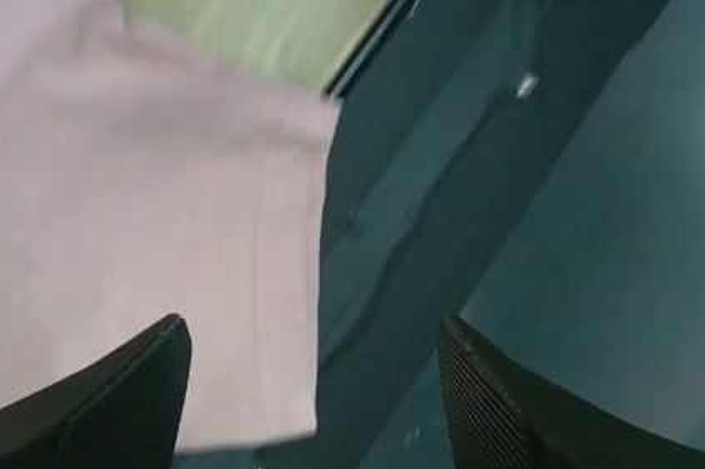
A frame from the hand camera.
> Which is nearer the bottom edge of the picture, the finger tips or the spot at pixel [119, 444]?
the spot at pixel [119, 444]
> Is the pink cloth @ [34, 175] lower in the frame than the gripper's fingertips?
no
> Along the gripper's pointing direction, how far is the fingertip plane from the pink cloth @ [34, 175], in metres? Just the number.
0.100
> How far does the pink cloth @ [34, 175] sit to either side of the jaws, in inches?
left 4.3
